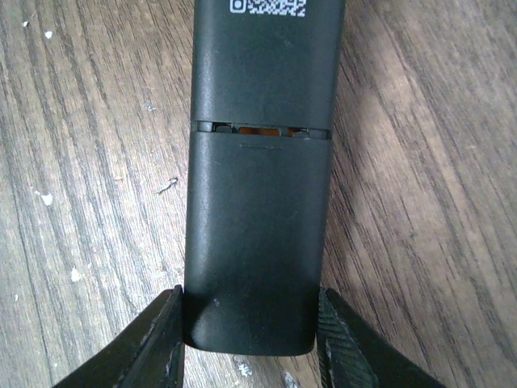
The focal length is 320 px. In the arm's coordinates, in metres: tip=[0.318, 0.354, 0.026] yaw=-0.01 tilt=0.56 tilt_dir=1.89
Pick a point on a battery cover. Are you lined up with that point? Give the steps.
Battery cover: pixel (254, 234)
Going straight down, the gripper lands at: (262, 307)
Gap right in the image ≈ 0.001 m
Gap up in the image ≈ 0.022 m
Image right, in the arm's axes = (cos(yaw), sin(yaw)) = (cos(-0.01), sin(-0.01)) = (1.000, -0.010)
Image up, in the arm's axes = (-sin(yaw), cos(yaw)) = (0.010, 1.000)
Move = gap right × image right + gap up × image up = 0.001 × (1.000, -0.010) + 0.022 × (0.010, 1.000) = (0.001, 0.022) m
New position = tip + move = (0.318, 0.354) + (0.001, 0.022) = (0.319, 0.376) m
Distance to move = √(0.001² + 0.022²) = 0.022 m
Lined up (within 0.02 m)? 0.022 ≥ 0.02, so no
